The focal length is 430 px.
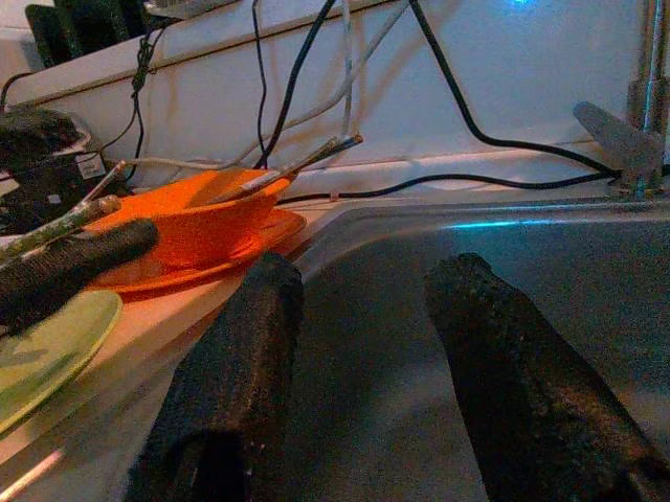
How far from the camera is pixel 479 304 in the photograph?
3.13 inches

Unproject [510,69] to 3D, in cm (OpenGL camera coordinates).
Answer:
(16.1, 16.2, -38.0)

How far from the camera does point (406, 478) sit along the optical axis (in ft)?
1.114

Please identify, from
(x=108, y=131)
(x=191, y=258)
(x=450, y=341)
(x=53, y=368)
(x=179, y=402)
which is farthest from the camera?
(x=108, y=131)

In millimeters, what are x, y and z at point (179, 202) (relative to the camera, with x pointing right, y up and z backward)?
(-163, 48, -448)

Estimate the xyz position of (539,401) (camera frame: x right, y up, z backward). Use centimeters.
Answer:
(3.0, -2.2, -6.1)

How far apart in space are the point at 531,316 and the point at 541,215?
1.041 feet

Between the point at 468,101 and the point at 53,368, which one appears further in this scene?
the point at 468,101

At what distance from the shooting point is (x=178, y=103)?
1.868 ft

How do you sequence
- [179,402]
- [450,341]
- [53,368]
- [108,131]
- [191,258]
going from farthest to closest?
[108,131]
[191,258]
[53,368]
[450,341]
[179,402]

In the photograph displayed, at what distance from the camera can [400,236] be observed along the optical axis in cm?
38.3

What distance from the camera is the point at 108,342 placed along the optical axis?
26.9 cm

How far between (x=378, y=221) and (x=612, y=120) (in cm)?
20.3

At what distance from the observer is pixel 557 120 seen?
382 millimetres

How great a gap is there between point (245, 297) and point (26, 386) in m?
0.206

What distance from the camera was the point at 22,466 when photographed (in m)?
0.177

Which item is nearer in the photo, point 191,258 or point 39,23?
point 191,258

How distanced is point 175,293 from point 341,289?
13.3cm

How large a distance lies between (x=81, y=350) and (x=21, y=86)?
709mm

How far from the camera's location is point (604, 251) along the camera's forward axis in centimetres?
33.4

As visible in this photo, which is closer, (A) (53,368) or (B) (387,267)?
(A) (53,368)

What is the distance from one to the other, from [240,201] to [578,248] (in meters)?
0.274

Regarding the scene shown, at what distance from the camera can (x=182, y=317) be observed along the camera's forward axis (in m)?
0.290
